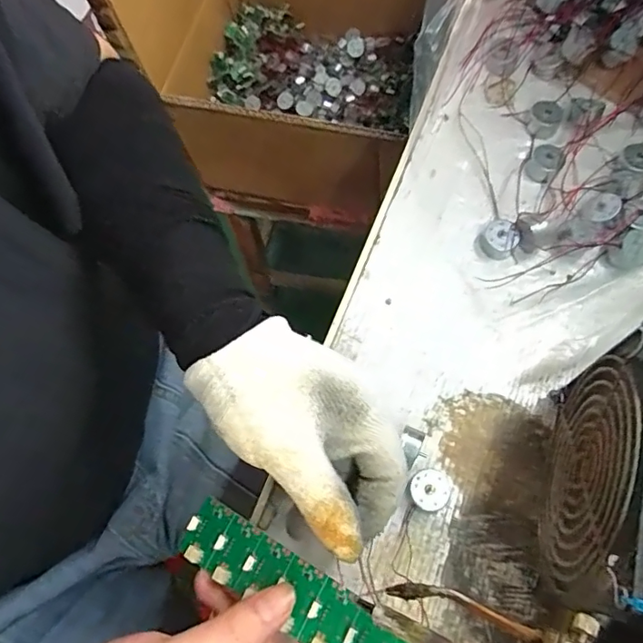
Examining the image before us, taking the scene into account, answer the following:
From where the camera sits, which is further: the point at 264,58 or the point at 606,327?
the point at 264,58

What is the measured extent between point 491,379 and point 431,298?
2.63 inches

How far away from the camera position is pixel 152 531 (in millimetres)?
415

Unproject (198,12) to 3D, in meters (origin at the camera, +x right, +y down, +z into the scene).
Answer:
(-0.170, -0.430, 0.756)

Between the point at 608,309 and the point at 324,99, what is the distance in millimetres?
547

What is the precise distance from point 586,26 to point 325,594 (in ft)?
1.414

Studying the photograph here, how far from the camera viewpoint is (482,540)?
284mm

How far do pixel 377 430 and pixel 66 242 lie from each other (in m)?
0.222

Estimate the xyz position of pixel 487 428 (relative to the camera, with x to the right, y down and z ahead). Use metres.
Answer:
(0.103, 0.066, 0.307)

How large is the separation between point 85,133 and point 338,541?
262mm

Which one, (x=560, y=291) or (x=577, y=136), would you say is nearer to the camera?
(x=560, y=291)

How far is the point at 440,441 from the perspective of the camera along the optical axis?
12.10 inches

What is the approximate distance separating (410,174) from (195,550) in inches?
11.29

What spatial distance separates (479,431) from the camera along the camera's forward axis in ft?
1.007

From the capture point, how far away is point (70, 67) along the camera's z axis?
306mm

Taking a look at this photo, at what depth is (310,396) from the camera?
0.755 ft

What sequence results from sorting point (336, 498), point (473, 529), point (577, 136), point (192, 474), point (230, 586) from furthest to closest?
point (192, 474), point (577, 136), point (473, 529), point (230, 586), point (336, 498)

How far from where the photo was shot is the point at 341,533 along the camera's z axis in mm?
223

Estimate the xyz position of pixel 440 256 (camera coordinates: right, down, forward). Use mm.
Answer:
(83, -44, 354)

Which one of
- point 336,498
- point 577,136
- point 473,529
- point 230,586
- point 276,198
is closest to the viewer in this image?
point 336,498

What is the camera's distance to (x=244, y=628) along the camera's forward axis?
0.709 ft

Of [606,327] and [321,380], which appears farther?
[606,327]

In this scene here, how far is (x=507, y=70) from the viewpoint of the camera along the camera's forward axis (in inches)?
15.80
